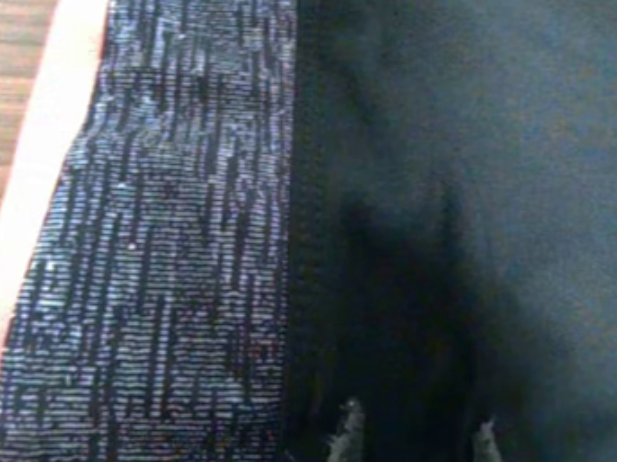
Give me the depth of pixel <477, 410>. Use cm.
11.2 cm
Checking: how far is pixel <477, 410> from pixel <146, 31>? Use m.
0.100 m
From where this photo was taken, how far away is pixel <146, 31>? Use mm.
123 mm
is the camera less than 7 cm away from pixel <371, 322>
Nope
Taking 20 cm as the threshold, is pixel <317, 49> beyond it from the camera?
Nope
